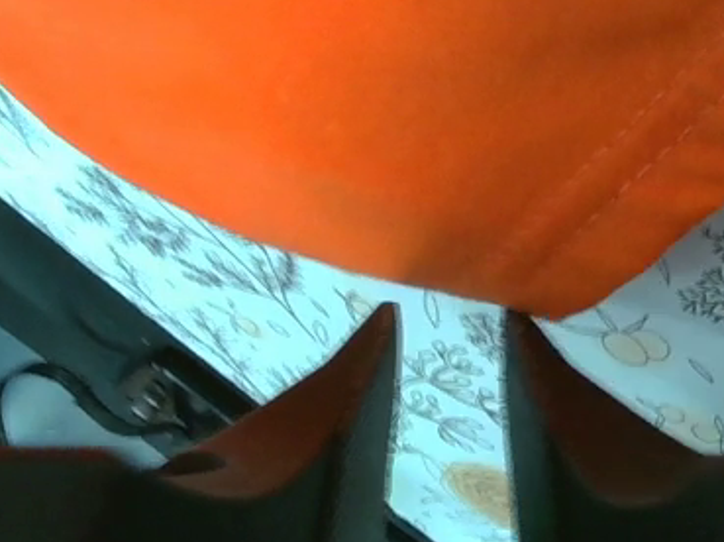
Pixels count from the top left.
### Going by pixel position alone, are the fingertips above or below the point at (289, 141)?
below

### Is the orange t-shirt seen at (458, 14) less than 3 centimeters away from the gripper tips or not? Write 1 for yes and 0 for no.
0

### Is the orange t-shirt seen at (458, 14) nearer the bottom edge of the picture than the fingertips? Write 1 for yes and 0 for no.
0

